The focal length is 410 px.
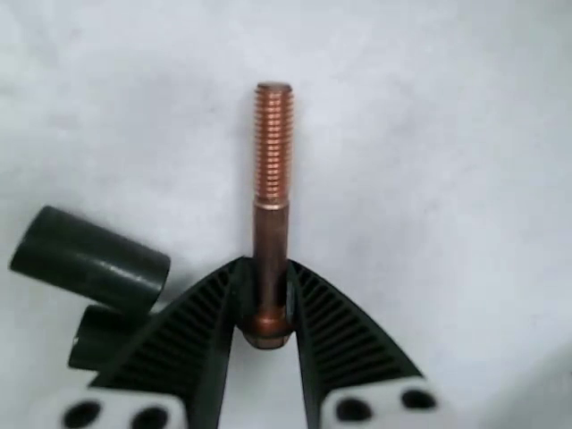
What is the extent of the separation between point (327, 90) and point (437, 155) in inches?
1.58

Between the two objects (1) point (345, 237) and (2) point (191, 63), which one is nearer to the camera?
(2) point (191, 63)

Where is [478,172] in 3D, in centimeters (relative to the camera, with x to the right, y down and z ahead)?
(6.2, -1.2, 12.6)

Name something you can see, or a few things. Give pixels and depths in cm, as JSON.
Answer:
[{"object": "copper bolt", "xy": [270, 179], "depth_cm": 10.6}]

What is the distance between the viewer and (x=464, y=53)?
0.107m

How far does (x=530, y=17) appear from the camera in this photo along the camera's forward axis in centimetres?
10.5

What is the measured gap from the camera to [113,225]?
11.3 centimetres

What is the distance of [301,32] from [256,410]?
13.8cm

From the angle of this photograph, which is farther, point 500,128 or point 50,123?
point 500,128

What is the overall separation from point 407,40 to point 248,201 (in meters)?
0.059

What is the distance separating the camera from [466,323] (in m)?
0.159

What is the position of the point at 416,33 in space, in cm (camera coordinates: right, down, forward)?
(3.5, -4.5, 10.2)

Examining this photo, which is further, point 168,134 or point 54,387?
point 54,387

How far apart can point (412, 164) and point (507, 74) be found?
3.4cm

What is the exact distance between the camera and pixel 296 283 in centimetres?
11.3

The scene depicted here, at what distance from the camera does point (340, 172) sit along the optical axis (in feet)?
0.384

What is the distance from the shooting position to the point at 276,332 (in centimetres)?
12.2

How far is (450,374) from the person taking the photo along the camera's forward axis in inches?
6.78
